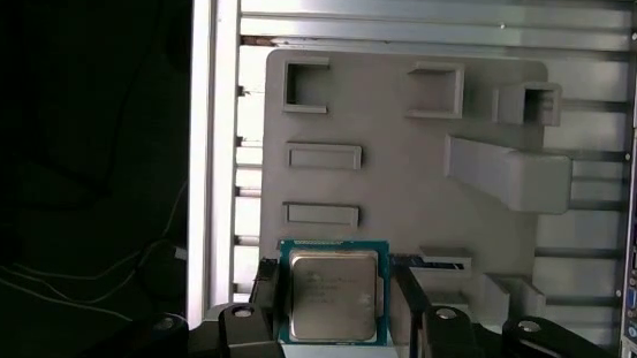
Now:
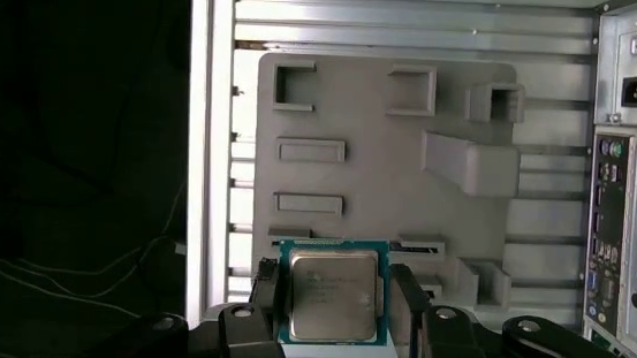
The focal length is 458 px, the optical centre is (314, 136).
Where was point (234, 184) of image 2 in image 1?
[239, 193]
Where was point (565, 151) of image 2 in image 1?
[599, 156]
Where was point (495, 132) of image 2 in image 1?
[525, 136]
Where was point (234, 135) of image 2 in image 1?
[239, 139]
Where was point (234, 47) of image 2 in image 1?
[239, 43]
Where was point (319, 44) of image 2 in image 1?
[332, 39]
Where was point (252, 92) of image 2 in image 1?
[260, 92]
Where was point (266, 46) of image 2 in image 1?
[274, 42]
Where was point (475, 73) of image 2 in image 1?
[502, 71]
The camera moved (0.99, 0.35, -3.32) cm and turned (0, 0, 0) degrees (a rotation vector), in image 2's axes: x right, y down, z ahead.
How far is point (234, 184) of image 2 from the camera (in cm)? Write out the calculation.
In image 1: (239, 193)
Lens distortion: small
Corrected for the turn = (239, 193) rotated by (0, 0, 0) degrees = (239, 193)
Parallax in y = 193 - 184 = 9 px, too small to triangulate
Depth ≈ 40.3 cm
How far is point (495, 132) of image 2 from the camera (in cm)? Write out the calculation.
In image 1: (525, 136)
Lens distortion: small
Corrected for the turn = (525, 136) rotated by (0, 0, 0) degrees = (525, 136)
Parallax in x = 525 - 495 = 30 px
Pixels from centre = 525 - 314 = 211 px
Depth = (focal length * move right - pixels from centre * move ahead) / parallax = (458 * 0.99 - 211 * (-3.32)) / 30 = (453.42 - (-700.52)) / 30 = 1153.94 / 30 = 38.5 cm
